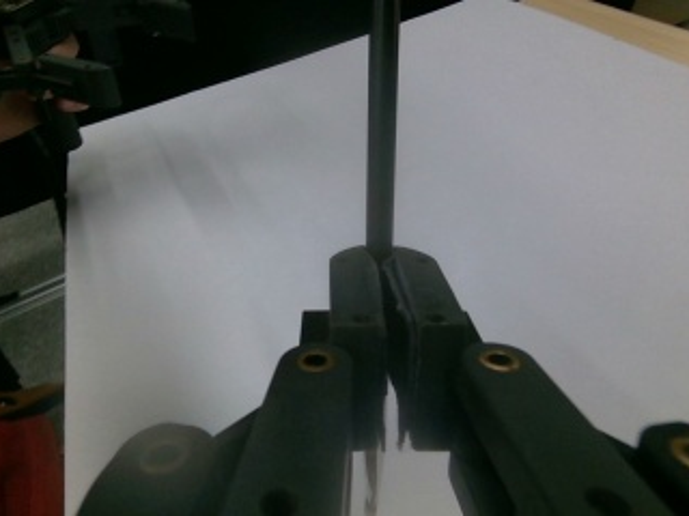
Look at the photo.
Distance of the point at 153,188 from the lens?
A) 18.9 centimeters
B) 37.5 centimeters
B
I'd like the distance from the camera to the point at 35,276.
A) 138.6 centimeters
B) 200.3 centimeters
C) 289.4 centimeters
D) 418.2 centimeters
A
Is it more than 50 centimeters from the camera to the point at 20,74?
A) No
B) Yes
A
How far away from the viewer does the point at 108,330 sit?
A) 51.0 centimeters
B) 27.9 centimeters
B
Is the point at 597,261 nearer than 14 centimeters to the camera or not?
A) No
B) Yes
A
